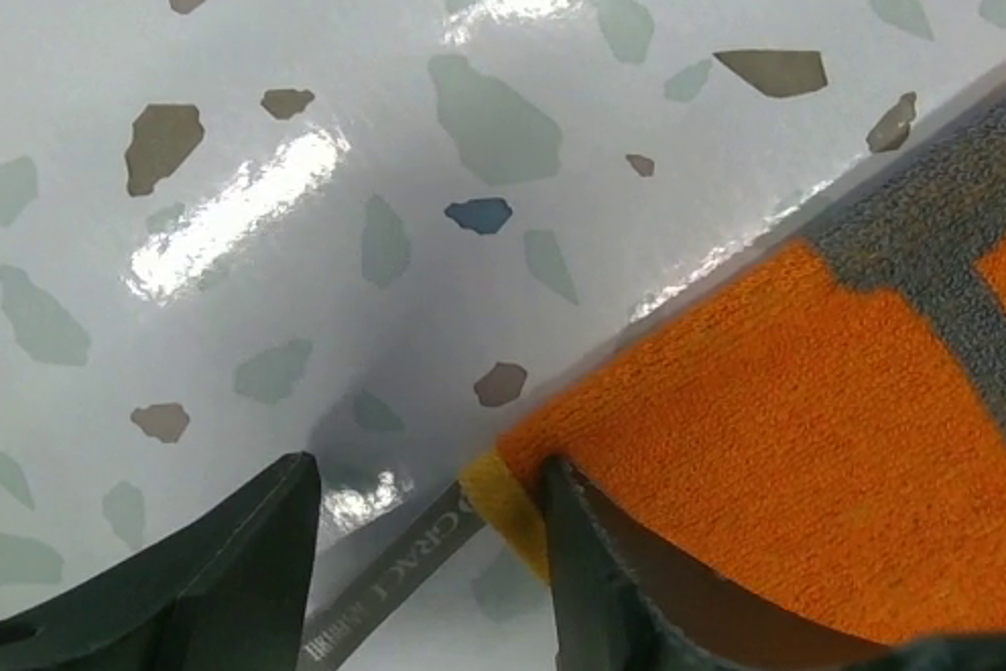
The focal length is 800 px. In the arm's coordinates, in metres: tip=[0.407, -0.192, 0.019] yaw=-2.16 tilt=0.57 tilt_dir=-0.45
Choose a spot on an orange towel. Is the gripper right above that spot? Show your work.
Orange towel: at (868, 434)
Spot straight below the gripper: (431, 460)
Gap right in the picture ≈ 0.080 m
Gap up in the picture ≈ 0.009 m
Picture right, in the arm's axes = (cos(yaw), sin(yaw)) = (cos(-2.16), sin(-2.16)) = (-0.556, -0.831)
Picture up, in the arm's axes = (-sin(yaw), cos(yaw)) = (0.831, -0.556)
Move = gap right * picture right + gap up * picture up = 0.080 * (-0.556, -0.831) + 0.009 * (0.831, -0.556) = (-0.037, -0.071) m
Goal = tip + move = (0.407, -0.192) + (-0.037, -0.071) = (0.370, -0.263) m
Distance to move = sqrt((-0.037)^2 + (-0.071)^2) = 0.080 m
Lined up (within 0.02 m)? 0.080 >= 0.02, so no
